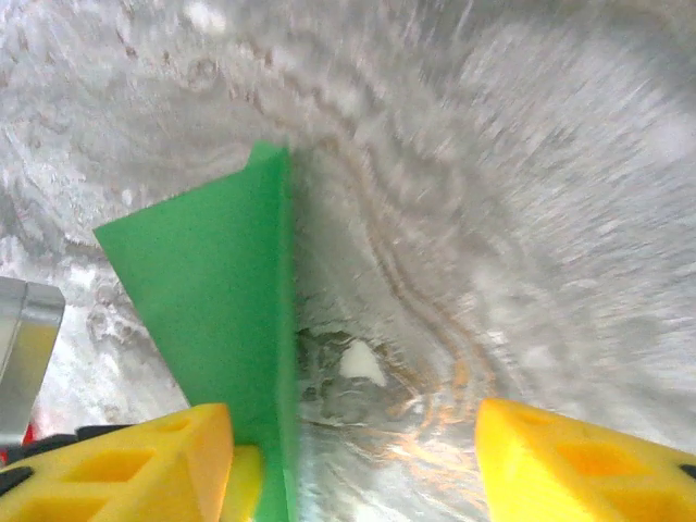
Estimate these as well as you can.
1. fingertips to the green paper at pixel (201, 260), forward component along the tool axis only? Report lengths in cm. Leave out the unit.
8.0
2. Does the green paper appear on the right-hand side relative to the gripper? Answer yes or no.
No.
